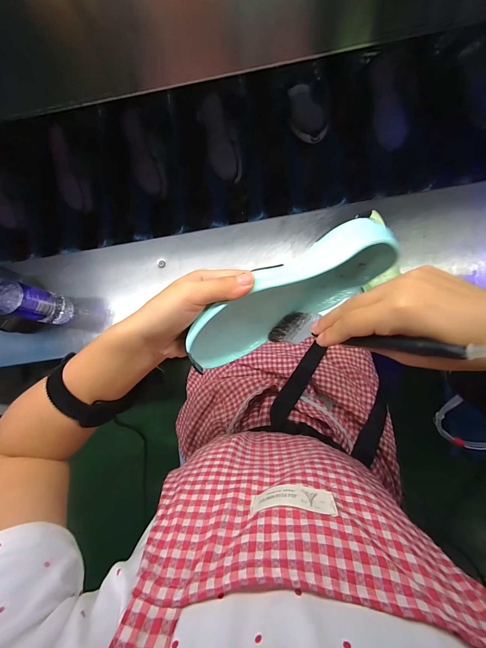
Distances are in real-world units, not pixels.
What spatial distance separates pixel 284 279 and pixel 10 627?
0.867 feet

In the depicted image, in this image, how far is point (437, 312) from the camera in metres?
0.162

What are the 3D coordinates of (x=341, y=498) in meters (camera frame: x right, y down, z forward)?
(0.080, 0.141, 0.218)

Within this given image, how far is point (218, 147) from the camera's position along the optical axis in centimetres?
63.6

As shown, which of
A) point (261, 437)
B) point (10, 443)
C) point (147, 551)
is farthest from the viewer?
point (261, 437)

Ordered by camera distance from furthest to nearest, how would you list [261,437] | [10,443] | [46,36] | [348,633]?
[46,36]
[261,437]
[10,443]
[348,633]

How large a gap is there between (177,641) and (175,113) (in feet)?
3.004

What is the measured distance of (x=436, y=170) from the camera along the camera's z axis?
684 millimetres

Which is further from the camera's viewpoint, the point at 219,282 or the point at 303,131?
the point at 303,131

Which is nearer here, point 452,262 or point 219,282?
point 219,282

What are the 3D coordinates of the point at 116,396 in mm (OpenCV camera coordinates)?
(-119, 68, 254)

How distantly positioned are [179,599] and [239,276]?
20.9cm

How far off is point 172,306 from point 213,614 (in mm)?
184

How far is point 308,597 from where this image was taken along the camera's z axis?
15.2 centimetres

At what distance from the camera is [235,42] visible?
520mm

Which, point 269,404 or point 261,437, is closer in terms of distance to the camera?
point 261,437

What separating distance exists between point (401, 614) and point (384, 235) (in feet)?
0.846

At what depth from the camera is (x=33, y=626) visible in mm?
139

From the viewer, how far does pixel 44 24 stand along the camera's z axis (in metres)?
0.387

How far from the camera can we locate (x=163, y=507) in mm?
229

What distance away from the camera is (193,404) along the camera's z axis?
539 mm

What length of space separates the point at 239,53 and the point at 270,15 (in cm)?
7.7

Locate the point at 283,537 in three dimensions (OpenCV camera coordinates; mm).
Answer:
(27, 141, 179)
